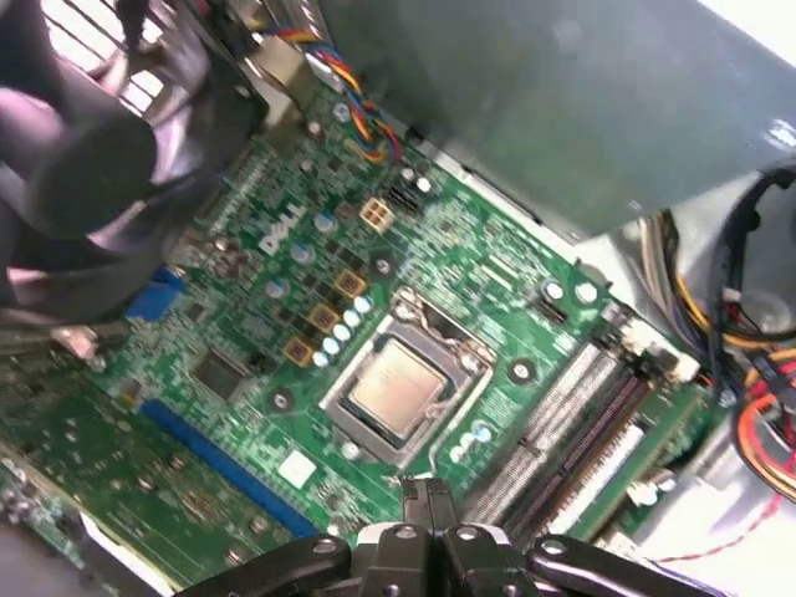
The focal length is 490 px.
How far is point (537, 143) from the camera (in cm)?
15.3
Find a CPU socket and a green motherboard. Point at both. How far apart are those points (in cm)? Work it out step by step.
CPU socket: pixel (418, 370), depth: about 21.1 cm
Green motherboard: pixel (368, 330), depth: about 21.4 cm
Offset in the image plane: about 2.7 cm
Depth offset = 21.4 - 21.1 = 0.3 cm
Total distance = sqrt(offset in the image plane^2 + depth offset^2) = sqrt(2.7^2 + 0.3^2) = 2.7 cm
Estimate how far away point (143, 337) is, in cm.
22.4
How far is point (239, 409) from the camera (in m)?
0.221
